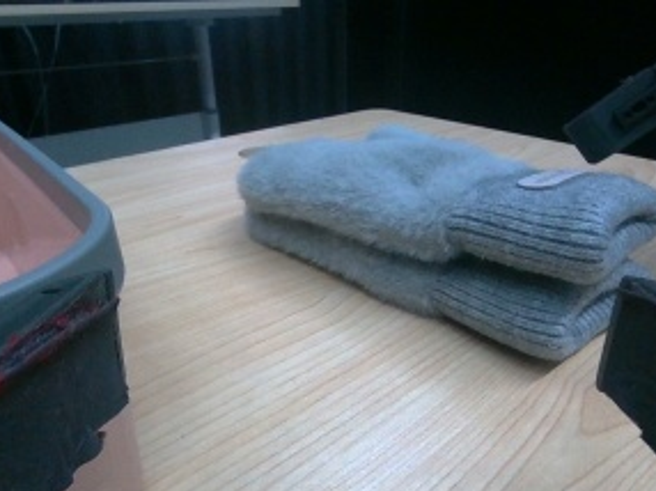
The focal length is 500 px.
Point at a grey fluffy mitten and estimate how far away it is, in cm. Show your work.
Pixel: (416, 193)
Edge pixels: (250, 159), (640, 243)
Apparent size = √((640 − 250)² + (243 − 159)²) = 399 px
Actual size ≈ 19.9 cm
Depth = focal length × actual size / apparent size = 500 × 19.9 / 399 = 24.9 cm
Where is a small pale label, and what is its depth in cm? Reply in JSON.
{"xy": [549, 177], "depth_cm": 20.2}
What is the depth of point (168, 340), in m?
0.226
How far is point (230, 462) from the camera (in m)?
0.165
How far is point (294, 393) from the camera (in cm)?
19.4
